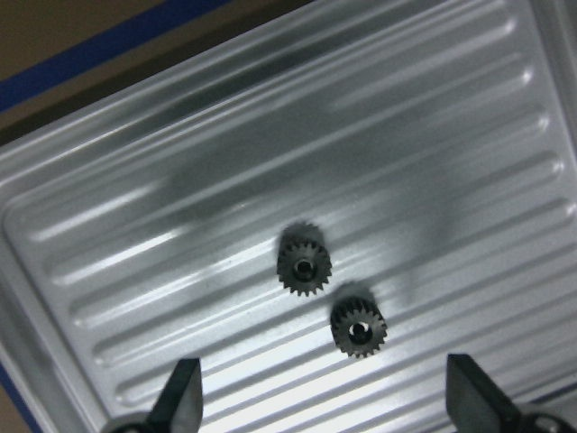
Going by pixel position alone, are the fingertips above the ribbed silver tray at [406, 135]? No.
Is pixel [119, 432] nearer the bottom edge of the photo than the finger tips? Yes.
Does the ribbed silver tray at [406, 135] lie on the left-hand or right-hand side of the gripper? Horizontally, the ribbed silver tray at [406, 135] is offset from the gripper to the right.
